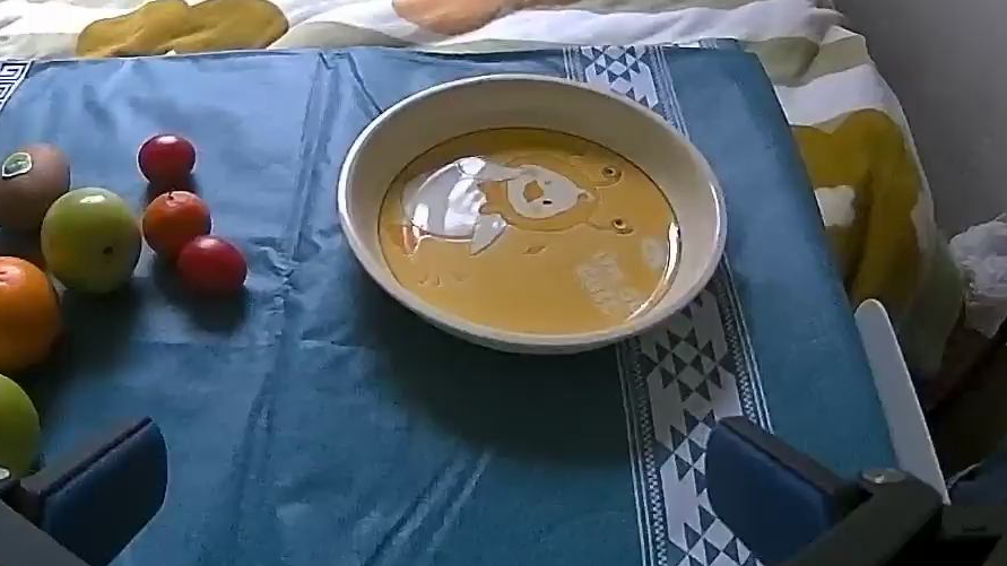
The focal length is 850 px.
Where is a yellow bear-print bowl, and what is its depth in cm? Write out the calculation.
Location: (521, 210)
Endpoints: (340, 214), (725, 214)
Apparent size = 725 − 340 = 385 px
Physical size ≈ 19.9 cm
Distance = focal length × physical size ÷ apparent size = 850 × 19.9 ÷ 385 = 43.9 cm
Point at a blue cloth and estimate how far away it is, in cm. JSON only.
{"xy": [376, 480], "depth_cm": 35.1}
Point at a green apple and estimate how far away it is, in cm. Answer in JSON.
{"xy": [88, 231], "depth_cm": 39.8}
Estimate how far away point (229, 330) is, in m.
0.41
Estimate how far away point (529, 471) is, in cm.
35.5
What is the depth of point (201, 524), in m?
0.33
